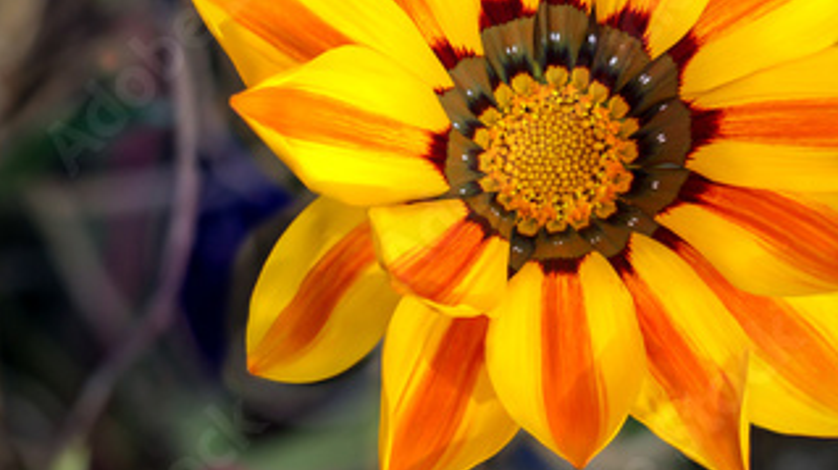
Q: Width of the yellow disc floret at column 558, row 150 greater than 3 centimeters? Reply YES or NO.
A: NO.
Q: How far is the orange striped petal at column 836, row 119 from me, looking through this camera (cm)?
A: 17
Q: Kindly provide the distance between the brown ring on flower center at column 566, row 135 and the orange striped petal at column 836, row 119. In cm, please.
A: 3
Q: I'm wondering whether the brown ring on flower center at column 566, row 135 is less wide than 1 centimeter. Reply YES or NO.
A: NO.
